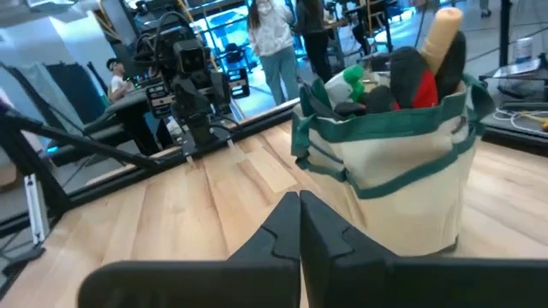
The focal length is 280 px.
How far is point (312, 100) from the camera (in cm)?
27.0
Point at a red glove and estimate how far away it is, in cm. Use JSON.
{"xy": [421, 85], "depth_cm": 20.0}
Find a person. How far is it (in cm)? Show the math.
Position in the image: (274, 34)
Endpoints: (255, 53), (294, 50)
Span in pixels = sqrt((294 - 255)^2 + (53 - 50)^2) = 39 px
Real span: about 46.1 cm
Depth = focal length * real span / span in pixels = 280 * 46.1 / 39 = 331.0 cm
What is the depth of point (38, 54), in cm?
397.1
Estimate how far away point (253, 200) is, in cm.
44.2
